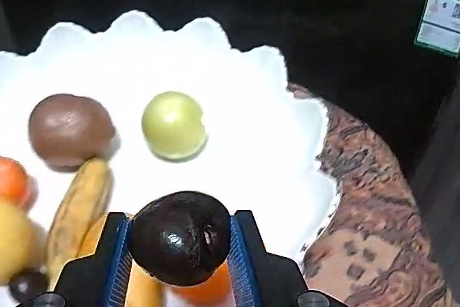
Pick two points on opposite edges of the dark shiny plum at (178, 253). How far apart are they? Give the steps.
Actual size ≈ 2.7 cm
Edges: (178, 287), (180, 191)
Size in the image = √((180 − 178)² + (287 − 191)²) = 96 px
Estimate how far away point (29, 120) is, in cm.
29.6
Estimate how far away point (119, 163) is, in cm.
31.2
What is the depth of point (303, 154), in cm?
24.9
